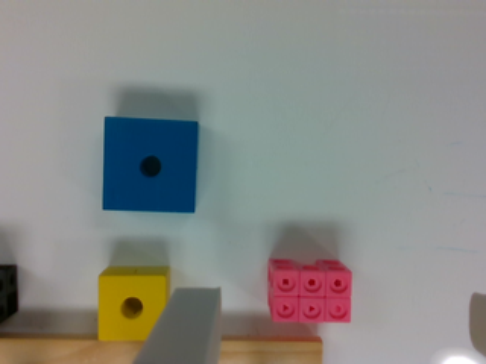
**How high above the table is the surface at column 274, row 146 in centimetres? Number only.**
0.0

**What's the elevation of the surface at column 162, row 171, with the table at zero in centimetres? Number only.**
2.8

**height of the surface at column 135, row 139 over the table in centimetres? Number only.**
2.8

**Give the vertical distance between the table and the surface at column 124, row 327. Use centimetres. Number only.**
2.9

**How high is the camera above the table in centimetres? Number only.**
38.2

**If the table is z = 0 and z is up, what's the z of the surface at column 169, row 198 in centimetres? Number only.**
2.8

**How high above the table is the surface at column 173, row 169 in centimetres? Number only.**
2.7

